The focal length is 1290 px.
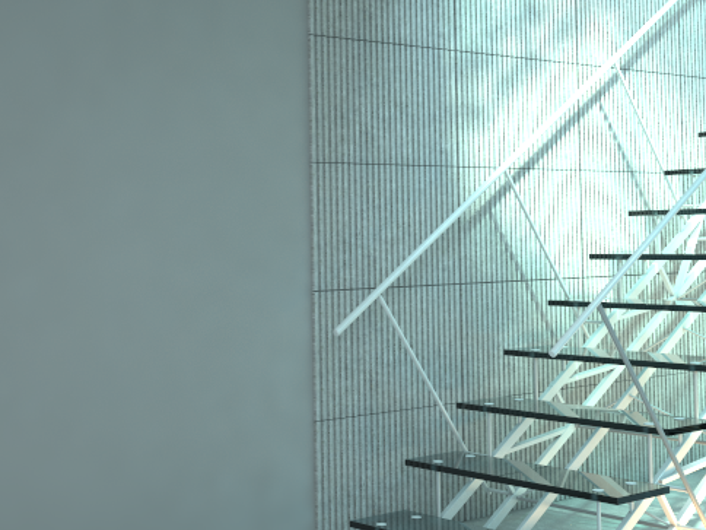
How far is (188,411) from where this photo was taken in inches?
148

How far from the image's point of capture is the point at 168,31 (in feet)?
12.2

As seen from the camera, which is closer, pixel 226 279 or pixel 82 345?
pixel 82 345

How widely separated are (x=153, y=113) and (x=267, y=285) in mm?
648

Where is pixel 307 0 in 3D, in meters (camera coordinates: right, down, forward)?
(-0.15, -0.84, 4.05)

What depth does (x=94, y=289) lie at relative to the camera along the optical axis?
356 centimetres

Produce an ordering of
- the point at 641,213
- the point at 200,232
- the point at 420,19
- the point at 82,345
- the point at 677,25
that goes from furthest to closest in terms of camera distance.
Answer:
the point at 677,25 > the point at 641,213 > the point at 420,19 > the point at 200,232 > the point at 82,345

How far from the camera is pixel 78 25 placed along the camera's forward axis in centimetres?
351

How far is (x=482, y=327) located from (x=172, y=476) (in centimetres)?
133

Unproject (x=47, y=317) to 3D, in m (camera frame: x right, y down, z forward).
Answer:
(-0.82, 0.14, 3.47)

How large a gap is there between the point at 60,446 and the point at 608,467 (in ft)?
7.69

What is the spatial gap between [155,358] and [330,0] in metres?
1.28

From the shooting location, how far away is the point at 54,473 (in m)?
3.49

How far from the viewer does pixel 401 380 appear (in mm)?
4305

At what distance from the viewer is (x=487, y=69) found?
4571 mm

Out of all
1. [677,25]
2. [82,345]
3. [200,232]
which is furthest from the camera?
[677,25]

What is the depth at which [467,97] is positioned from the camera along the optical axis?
4506mm

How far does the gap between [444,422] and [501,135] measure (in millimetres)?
1034

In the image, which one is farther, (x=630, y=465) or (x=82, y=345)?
(x=630, y=465)

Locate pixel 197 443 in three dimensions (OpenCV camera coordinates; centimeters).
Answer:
(-45, 52, 379)

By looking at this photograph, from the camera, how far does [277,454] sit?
3987 millimetres

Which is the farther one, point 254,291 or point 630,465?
point 630,465

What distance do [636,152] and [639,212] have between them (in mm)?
349
